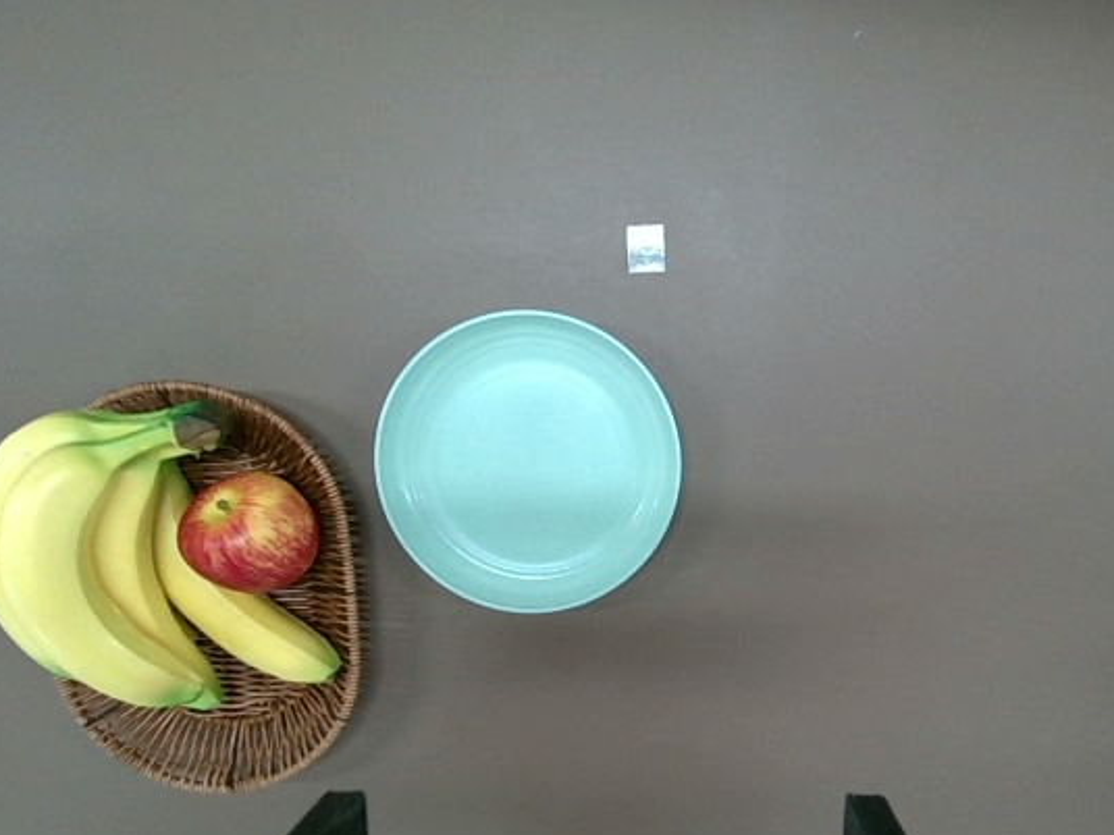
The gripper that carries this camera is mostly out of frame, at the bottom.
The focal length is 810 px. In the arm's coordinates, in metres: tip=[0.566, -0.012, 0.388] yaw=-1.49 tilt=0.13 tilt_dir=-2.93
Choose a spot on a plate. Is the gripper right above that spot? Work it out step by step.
Plate: at (524, 435)
Going straight down, the gripper lands at: (633, 476)
Error right in the picture ≈ -0.071 m
Error up in the picture ≈ 0.029 m
Picture right, in the arm's axes = (cos(yaw), sin(yaw)) = (cos(-1.49), sin(-1.49)) = (0.081, -0.997)
Picture up, in the arm's axes = (-sin(yaw), cos(yaw)) = (0.997, 0.081)
Move = error right × picture right + error up × picture up = -0.071 × (0.081, -0.997) + 0.029 × (0.997, 0.081) = (0.023, 0.073) m
Target = tip + move = (0.566, -0.012) + (0.023, 0.073) = (0.589, 0.061) m
Length of the move = √(0.023² + 0.073²) = 0.077 m
Lined up (within 0.02 m)? 0.077 ≥ 0.02, so no
